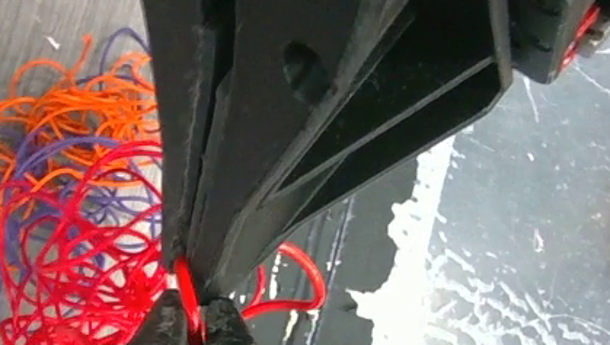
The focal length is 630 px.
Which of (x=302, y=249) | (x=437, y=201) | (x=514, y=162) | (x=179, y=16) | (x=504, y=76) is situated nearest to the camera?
(x=179, y=16)

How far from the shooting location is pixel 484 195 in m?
0.443

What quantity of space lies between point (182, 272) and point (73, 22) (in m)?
0.215

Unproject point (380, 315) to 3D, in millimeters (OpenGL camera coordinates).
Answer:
(45, -88, -395)

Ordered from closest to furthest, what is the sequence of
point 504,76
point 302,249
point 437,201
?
point 504,76 < point 302,249 < point 437,201

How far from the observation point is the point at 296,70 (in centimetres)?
8.2

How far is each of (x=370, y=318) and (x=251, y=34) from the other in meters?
0.331

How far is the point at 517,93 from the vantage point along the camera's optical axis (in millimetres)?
459

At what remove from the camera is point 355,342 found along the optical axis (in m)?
0.385

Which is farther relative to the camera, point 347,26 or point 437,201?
point 437,201

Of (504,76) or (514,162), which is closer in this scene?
(504,76)

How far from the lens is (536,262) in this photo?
1.535 ft

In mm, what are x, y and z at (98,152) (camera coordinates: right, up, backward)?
(-100, 10, -294)

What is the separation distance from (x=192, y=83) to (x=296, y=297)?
0.281 meters

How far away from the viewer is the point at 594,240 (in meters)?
0.499

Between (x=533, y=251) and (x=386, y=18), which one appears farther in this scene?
(x=533, y=251)

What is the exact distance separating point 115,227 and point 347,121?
206 mm

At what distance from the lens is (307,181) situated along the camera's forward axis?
13.1 centimetres

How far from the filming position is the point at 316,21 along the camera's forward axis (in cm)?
7.1

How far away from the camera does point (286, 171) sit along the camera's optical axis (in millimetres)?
101

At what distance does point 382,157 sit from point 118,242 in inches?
7.79

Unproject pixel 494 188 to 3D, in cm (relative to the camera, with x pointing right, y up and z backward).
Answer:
(12.4, -1.2, -44.7)

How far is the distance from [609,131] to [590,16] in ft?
1.439
